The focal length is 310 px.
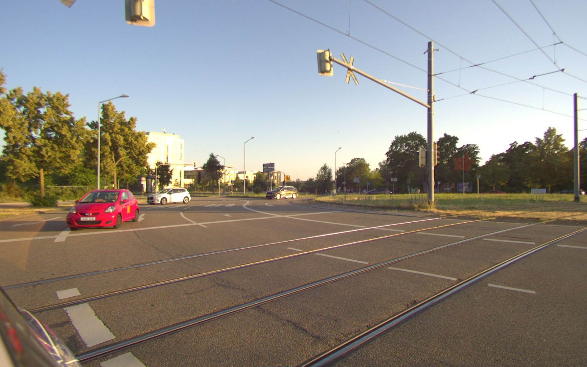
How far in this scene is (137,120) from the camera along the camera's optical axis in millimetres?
33349

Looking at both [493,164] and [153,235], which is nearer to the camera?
[153,235]

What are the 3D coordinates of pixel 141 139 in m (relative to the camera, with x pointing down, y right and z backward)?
(-4.70, -16.70, -34.43)

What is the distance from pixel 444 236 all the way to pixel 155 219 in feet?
38.9

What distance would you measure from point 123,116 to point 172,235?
29233 millimetres

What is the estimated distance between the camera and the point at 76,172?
43.9 meters

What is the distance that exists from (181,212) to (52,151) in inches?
494

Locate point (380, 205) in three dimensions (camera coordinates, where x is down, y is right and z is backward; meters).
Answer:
(1.31, 5.34, -17.88)

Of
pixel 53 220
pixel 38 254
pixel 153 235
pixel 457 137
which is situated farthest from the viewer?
pixel 457 137

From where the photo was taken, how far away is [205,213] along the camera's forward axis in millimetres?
16751

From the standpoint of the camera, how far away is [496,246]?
714cm

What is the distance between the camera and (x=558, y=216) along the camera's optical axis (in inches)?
510

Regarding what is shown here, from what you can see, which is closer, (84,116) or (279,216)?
(279,216)

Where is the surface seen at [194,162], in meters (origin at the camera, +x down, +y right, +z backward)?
(-3.24, -15.90, -51.48)

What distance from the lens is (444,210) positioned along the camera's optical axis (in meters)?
15.9

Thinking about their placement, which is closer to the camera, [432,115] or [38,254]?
[38,254]

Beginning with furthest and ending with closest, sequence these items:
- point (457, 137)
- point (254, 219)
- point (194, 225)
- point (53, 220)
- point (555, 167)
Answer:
point (457, 137) → point (555, 167) → point (53, 220) → point (254, 219) → point (194, 225)

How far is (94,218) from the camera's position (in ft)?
36.5

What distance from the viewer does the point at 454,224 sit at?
1070 centimetres

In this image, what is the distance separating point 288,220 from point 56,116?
22582 mm

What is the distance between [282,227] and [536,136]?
231 ft

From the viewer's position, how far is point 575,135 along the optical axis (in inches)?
969

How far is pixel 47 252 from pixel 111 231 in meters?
3.36
